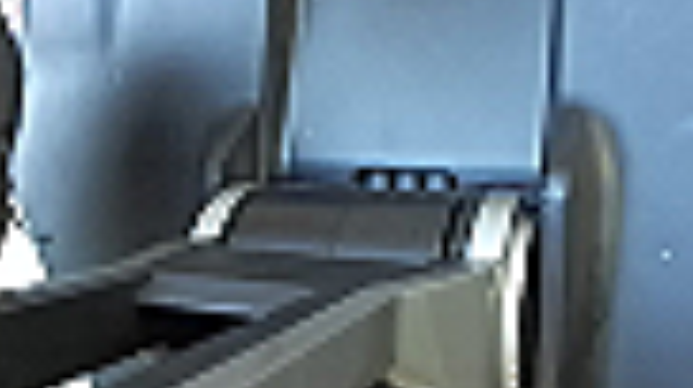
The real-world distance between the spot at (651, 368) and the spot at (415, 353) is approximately 17.0 centimeters.
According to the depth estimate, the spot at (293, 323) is 19.8 centimeters from the camera.
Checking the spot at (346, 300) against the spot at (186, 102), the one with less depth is the spot at (346, 300).
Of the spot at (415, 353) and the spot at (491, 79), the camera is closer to the spot at (415, 353).
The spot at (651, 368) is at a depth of 34.8 centimeters.
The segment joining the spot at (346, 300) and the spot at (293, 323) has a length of 3.2 centimeters.
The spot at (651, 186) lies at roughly 35.7 centimeters from the camera.
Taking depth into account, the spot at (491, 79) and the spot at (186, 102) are 21.3 centimeters apart.
